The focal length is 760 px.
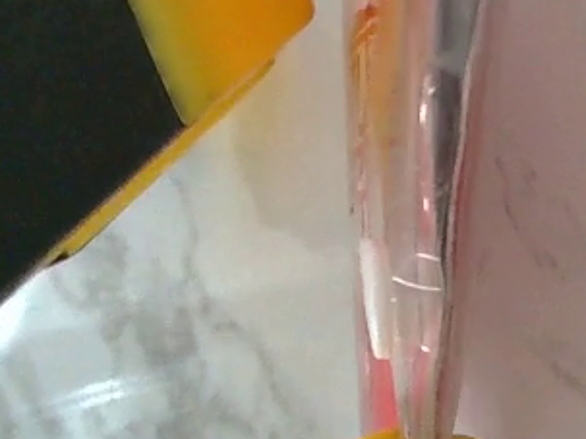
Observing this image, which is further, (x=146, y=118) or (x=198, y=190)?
(x=198, y=190)

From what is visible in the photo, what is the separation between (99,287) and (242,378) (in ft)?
0.22

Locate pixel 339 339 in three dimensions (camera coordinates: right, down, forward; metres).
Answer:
(0.011, 0.026, 0.169)

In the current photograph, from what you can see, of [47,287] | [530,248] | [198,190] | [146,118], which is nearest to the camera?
[146,118]

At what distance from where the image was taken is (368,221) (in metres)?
0.16

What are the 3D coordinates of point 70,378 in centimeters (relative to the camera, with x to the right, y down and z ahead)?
(-7.0, 5.0, 26.0)

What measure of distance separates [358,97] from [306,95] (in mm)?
17

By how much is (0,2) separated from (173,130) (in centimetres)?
2.4

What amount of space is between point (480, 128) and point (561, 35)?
2.3 centimetres

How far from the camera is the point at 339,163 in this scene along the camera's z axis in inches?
6.47

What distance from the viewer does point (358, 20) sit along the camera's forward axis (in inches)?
6.16

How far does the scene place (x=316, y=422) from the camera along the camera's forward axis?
17.7 cm

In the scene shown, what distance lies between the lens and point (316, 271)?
17.3cm

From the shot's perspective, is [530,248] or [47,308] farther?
[47,308]

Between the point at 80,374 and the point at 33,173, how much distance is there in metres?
0.17

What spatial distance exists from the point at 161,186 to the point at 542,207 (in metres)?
0.12

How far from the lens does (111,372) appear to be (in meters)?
0.24

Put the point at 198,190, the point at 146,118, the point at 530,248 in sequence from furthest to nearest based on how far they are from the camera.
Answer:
1. the point at 198,190
2. the point at 530,248
3. the point at 146,118

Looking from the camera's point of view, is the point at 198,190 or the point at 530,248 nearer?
the point at 530,248

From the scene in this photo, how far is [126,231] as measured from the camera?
22.9cm

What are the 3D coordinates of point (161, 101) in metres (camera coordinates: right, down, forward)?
(-0.016, -0.015, 0.096)

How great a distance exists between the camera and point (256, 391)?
192mm

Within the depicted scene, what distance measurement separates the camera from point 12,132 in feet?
0.30
